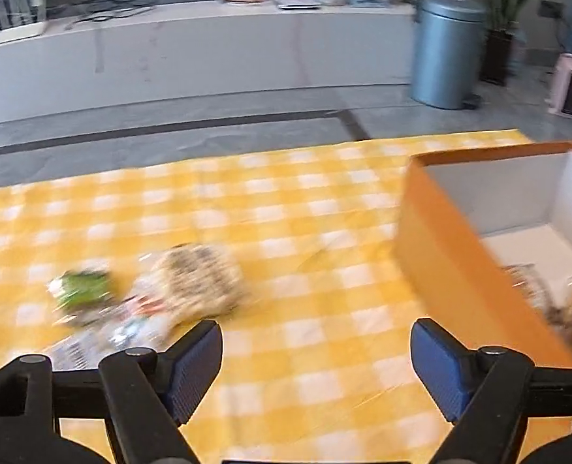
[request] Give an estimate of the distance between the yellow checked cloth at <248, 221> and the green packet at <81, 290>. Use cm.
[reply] approx. 19.3 centimetres
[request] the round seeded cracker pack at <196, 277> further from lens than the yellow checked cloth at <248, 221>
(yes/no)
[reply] no
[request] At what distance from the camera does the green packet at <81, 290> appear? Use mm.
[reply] approx. 394 millimetres
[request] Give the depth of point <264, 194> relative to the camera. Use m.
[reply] approx. 0.554 metres
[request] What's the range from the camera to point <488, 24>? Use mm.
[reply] approx. 1851 millimetres
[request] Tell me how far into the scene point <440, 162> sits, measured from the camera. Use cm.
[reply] approx. 42.2 centimetres
